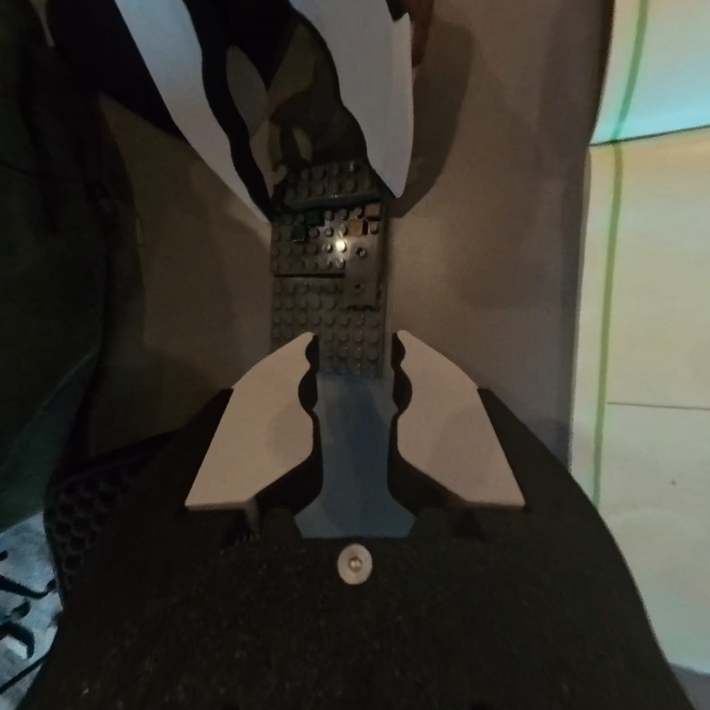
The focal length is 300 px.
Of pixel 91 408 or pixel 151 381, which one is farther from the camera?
pixel 91 408

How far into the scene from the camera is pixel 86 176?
0.644 ft

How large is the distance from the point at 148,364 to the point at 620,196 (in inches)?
10.56

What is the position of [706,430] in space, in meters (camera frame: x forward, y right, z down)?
(0.108, 0.128, 0.027)

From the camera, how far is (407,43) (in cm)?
9.3

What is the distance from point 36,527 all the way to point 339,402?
2.37 metres

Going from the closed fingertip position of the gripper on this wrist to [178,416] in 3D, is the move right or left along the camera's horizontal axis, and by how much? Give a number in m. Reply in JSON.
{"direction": "left", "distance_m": 0.117}

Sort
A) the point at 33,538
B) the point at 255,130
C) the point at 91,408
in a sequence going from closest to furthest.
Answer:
the point at 255,130, the point at 91,408, the point at 33,538

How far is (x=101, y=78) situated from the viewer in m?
0.19

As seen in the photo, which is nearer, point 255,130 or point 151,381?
point 255,130

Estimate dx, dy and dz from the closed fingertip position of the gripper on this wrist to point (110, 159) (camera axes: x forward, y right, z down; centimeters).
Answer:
(6.6, -17.2, -12.9)

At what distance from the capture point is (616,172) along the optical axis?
0.369 feet

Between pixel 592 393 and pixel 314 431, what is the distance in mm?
113

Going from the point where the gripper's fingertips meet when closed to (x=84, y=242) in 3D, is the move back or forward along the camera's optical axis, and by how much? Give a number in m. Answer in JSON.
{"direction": "forward", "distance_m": 0.042}

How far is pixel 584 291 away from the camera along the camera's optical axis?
119 mm

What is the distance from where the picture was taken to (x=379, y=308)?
14.8cm

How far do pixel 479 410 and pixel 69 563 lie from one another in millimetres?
294

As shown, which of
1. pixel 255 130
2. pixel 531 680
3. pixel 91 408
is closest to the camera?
pixel 531 680

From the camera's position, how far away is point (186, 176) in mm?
189

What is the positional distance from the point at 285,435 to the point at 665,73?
169 mm

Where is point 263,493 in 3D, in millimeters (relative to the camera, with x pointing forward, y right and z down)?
(64, -20, 30)

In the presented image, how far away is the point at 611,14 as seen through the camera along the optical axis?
0.377 feet

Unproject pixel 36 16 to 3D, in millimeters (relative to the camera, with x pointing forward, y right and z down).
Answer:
(203, -218, -231)

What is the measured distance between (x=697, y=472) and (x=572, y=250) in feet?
0.31

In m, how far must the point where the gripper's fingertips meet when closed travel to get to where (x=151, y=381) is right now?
0.15

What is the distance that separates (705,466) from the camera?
10.9cm

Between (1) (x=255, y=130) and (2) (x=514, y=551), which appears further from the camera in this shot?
(1) (x=255, y=130)
